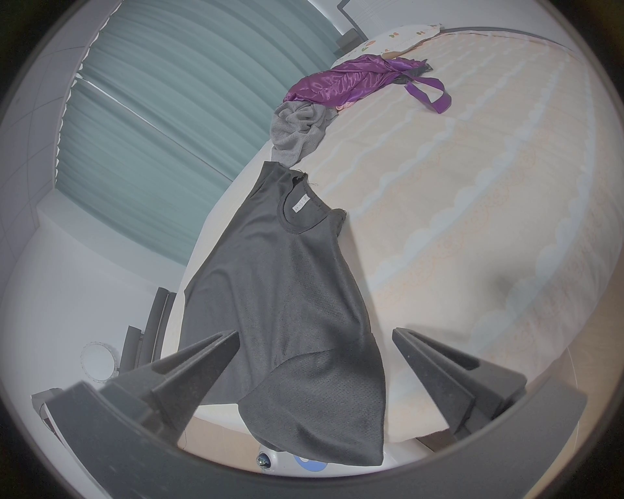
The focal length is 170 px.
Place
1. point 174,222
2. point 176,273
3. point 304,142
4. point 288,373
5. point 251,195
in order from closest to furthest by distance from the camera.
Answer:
point 288,373 → point 304,142 → point 251,195 → point 174,222 → point 176,273

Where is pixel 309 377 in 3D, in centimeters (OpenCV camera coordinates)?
(-0.2, 10.0, 11.2)

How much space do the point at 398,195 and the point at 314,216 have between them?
0.110 m

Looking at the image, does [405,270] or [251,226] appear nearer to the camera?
[405,270]

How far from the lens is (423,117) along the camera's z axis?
6.50 inches

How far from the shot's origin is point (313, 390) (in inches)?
4.16

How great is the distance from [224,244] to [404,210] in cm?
46.2

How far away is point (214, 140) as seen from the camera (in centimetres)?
124.7

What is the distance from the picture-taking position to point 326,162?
27.8 cm

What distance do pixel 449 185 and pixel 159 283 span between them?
2.821 m

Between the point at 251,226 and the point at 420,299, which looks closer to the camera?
the point at 420,299

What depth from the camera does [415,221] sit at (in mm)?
126

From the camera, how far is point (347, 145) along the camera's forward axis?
0.258m

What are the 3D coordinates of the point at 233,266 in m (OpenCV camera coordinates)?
(-0.164, 0.037, 0.334)

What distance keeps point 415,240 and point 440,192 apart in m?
0.050

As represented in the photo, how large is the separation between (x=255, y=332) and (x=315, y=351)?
0.328 feet

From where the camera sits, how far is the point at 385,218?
14.8cm

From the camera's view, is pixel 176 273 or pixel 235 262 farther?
pixel 176 273

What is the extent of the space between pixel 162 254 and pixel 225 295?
2.695 metres

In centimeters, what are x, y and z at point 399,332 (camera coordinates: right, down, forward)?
(4.9, 4.7, 8.2)

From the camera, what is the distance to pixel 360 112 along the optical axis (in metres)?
0.297

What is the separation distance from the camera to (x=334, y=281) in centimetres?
14.1

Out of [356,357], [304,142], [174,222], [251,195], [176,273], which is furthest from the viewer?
[176,273]
